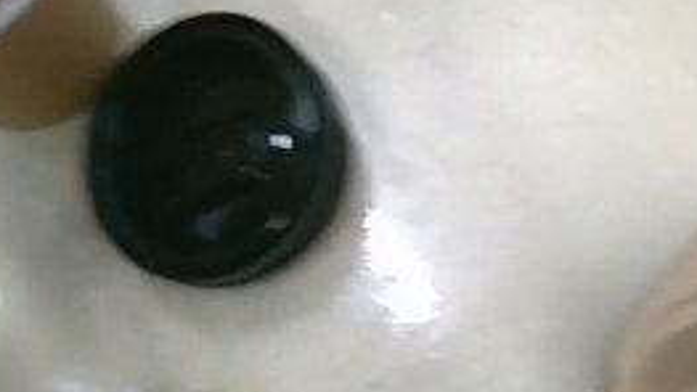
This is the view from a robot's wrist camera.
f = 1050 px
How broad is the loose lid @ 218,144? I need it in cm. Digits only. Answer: 8.8
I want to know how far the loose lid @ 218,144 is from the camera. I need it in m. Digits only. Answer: 0.354
